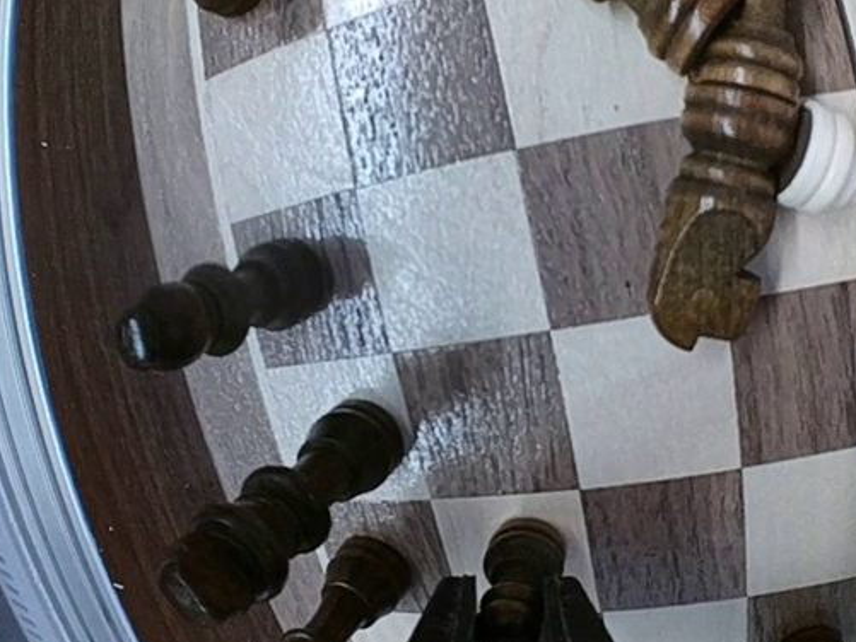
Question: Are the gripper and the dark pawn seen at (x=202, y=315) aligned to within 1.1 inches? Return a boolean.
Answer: false

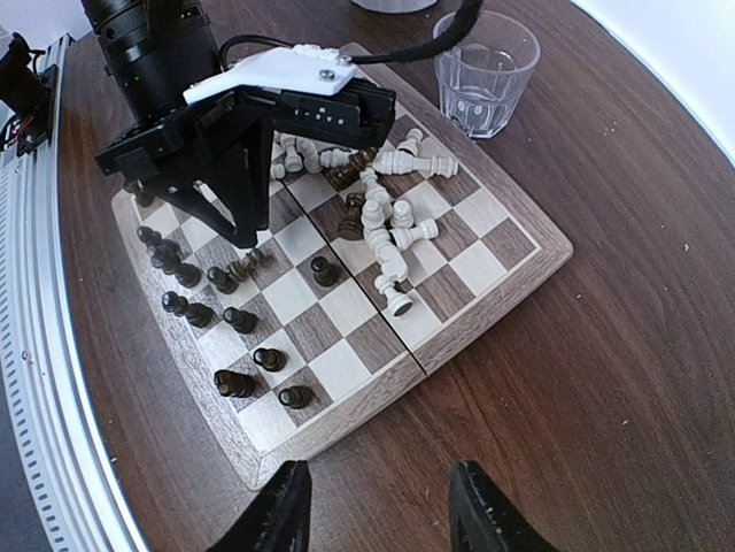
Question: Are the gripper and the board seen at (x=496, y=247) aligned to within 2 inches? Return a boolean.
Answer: false

